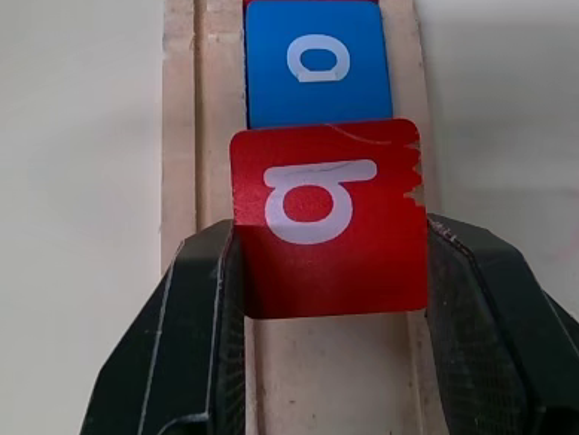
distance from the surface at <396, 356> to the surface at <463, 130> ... 5.6 cm
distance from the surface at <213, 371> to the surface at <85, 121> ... 8.6 cm
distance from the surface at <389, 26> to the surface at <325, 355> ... 7.7 cm
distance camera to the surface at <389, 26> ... 13.7 cm
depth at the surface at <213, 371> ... 6.4 cm
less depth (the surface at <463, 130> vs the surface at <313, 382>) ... The surface at <313, 382>
